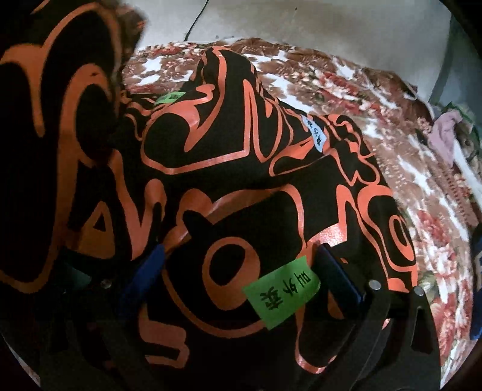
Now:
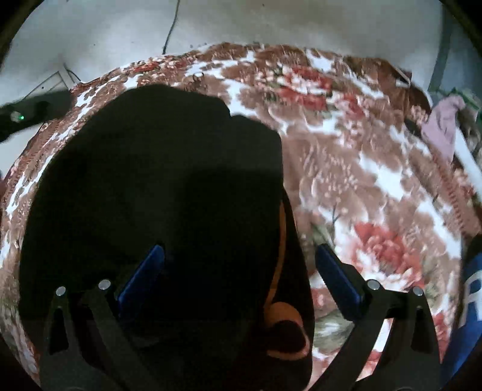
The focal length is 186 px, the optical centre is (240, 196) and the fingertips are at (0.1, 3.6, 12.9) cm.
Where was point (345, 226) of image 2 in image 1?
[412, 211]
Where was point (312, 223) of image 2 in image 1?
[401, 208]
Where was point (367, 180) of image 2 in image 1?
[409, 177]
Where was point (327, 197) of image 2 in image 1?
[397, 189]
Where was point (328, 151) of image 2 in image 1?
[382, 153]
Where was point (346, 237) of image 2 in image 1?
[415, 220]
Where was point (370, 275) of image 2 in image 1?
[431, 247]
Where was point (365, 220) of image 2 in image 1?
[419, 208]
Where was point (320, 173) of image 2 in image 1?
[387, 170]
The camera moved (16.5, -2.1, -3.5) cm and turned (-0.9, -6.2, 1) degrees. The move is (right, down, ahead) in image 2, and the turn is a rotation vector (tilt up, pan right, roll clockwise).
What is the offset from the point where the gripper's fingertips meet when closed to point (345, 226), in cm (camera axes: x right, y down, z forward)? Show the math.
In image 1: (412, 211)
Lens distortion: too large to triangulate
Depth ≈ 20.8 cm
Right of the camera ≈ 13.3 cm
Down from the camera ≈ 3.8 cm
From the fingertips = (right, down, depth) - fingertips = (13.3, 3.8, 20.8) - (0.1, 3.6, 12.9) = (13.2, 0.2, 7.9) cm
Between the fingers? no
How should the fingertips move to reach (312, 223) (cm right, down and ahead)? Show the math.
In image 1: (401, 208)
Lens distortion: too large to triangulate
Depth ≈ 21.1 cm
Right of the camera ≈ 8.6 cm
Down from the camera ≈ 3.3 cm
From the fingertips = (right, down, depth) - fingertips = (8.6, 3.3, 21.1) - (0.1, 3.6, 12.9) = (8.5, -0.3, 8.2) cm
Between the fingers? no
